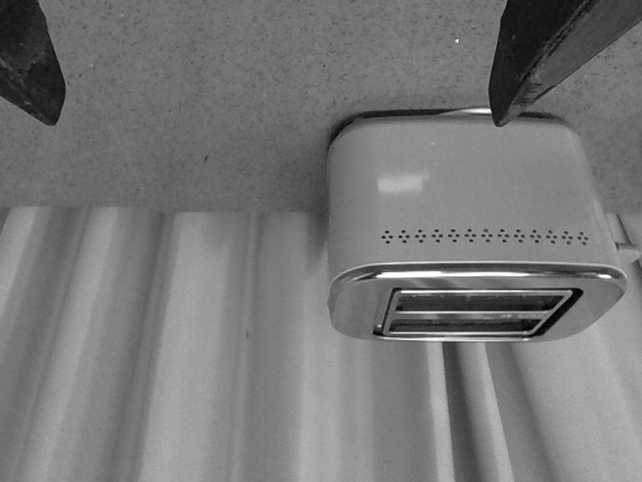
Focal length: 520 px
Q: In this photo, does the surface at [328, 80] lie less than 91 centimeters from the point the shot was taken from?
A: yes
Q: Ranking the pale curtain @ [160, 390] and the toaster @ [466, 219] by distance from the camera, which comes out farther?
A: The pale curtain lies farther out.
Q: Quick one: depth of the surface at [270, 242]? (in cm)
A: The depth is 66.2 centimeters.
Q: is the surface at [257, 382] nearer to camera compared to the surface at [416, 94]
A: no
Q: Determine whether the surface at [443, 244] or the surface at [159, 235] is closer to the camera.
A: That would be the surface at [443, 244].
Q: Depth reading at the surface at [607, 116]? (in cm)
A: I'd estimate 50.1 centimeters.
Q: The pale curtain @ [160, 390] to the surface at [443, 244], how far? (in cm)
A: Straight line: 33.2 centimeters.
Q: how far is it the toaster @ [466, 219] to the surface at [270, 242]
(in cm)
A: Best guess: 30.3 centimeters.
